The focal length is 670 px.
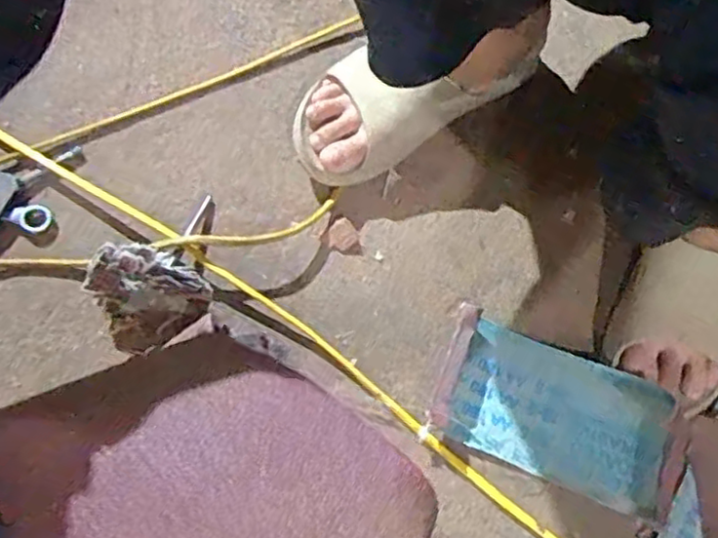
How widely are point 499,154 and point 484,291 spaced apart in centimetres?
12.2

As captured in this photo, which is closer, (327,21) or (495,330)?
(495,330)

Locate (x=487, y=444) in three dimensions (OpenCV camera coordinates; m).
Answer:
(0.094, 0.129, 0.491)

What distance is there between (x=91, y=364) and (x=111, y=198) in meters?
0.13

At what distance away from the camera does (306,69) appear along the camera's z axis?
1.949ft

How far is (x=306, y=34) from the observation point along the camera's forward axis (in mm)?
606

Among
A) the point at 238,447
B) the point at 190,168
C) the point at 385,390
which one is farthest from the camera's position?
the point at 190,168

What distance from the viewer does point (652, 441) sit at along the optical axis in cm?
46.9

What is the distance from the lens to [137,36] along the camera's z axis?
593 mm

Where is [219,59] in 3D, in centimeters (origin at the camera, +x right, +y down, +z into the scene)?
(-12.2, -18.4, 59.8)

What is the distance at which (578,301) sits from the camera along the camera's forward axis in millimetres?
530

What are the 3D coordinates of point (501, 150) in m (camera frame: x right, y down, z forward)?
(0.121, -0.100, 0.567)

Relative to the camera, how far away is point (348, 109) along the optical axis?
1.751 feet

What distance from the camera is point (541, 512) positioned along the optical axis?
0.48 metres

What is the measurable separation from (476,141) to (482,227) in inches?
3.03

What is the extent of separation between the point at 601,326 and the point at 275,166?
294 millimetres

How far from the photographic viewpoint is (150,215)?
546mm

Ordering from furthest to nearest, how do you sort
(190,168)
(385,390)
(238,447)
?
1. (190,168)
2. (385,390)
3. (238,447)

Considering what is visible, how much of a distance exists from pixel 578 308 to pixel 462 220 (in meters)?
0.12

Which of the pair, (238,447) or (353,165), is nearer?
(238,447)

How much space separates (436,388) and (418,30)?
0.25m

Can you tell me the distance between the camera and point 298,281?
53.5 cm
